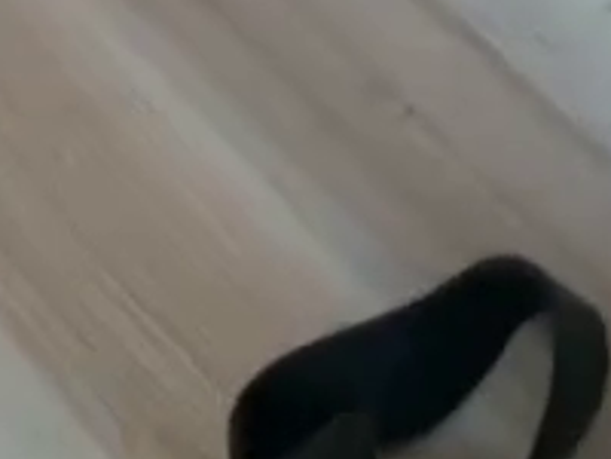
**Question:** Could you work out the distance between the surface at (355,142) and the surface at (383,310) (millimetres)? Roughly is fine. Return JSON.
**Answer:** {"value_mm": 23}

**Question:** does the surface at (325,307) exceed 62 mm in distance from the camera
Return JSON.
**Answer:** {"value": true}

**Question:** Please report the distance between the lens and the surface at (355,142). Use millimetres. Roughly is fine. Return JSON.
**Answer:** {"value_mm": 134}

